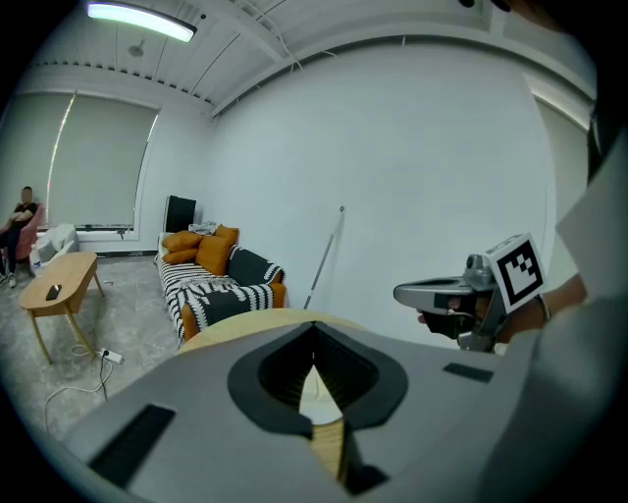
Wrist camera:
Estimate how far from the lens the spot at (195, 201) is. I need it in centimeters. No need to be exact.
About 178 centimeters.
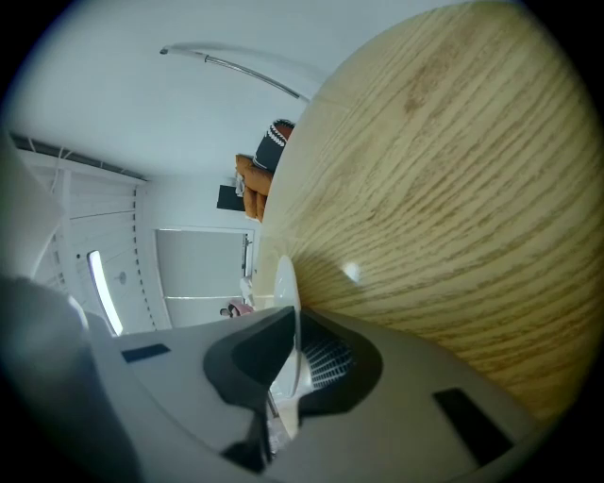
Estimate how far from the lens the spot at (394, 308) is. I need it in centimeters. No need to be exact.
About 6 centimeters.
